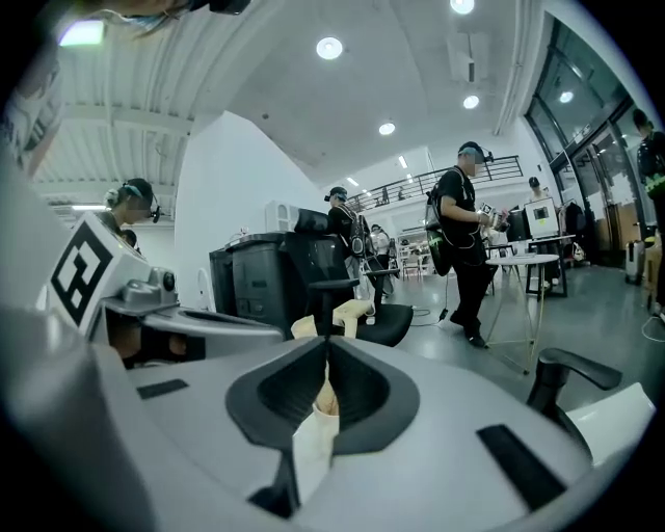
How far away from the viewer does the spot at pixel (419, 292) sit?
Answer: 2.98 m.
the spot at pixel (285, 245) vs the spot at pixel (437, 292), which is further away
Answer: The spot at pixel (437, 292).
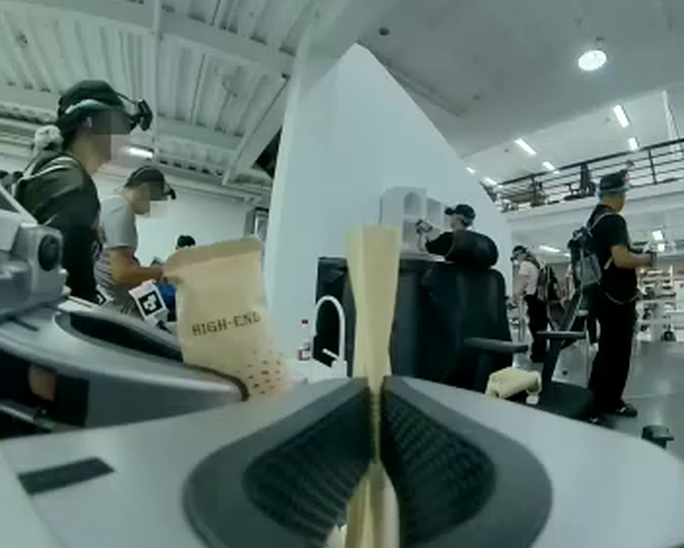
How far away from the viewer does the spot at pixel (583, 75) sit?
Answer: 3.97 m.
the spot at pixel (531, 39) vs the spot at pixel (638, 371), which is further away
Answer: The spot at pixel (531, 39).
